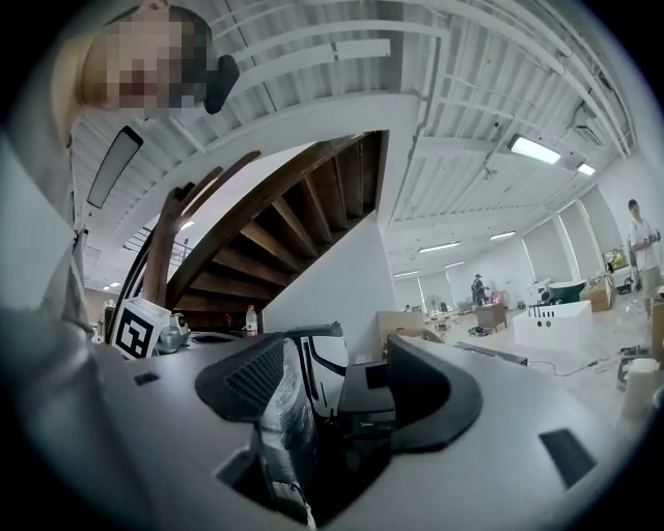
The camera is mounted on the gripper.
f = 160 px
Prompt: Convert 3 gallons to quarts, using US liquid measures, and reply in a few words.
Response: 12 quarts

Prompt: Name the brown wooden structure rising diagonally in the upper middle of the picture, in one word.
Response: Stairs

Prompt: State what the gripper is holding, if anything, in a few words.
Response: Nothing clearly in its grip

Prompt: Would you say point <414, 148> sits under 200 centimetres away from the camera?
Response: yep

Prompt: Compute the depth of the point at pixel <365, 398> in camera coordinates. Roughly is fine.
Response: approximately 50 centimetres

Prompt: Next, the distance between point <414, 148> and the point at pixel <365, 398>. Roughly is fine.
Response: approximately 167 centimetres

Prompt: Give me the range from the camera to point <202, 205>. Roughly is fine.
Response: approximately 93 centimetres

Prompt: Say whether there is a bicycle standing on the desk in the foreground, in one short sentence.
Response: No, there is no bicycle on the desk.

